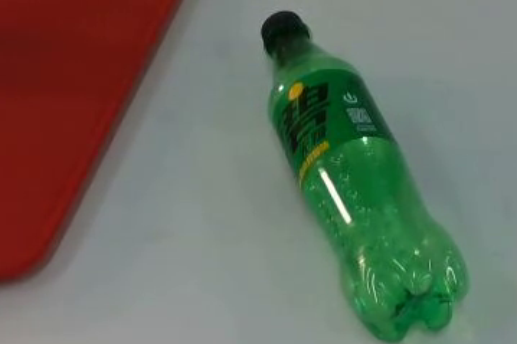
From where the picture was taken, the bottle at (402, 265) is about 44 centimeters away.
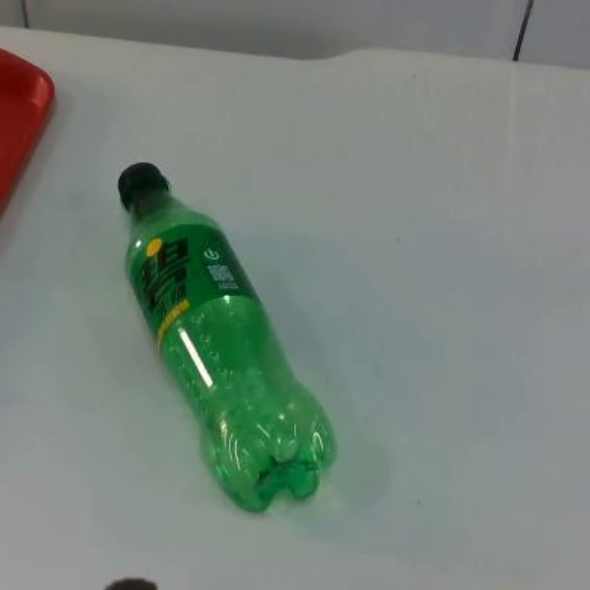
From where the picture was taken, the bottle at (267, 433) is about 44 centimeters away.
